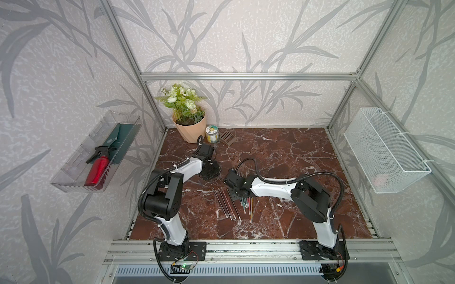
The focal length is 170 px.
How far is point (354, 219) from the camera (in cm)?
84.2
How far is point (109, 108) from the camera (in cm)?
76.6
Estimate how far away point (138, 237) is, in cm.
79.3
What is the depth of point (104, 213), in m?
0.739
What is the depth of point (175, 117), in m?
1.083
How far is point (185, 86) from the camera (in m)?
1.028
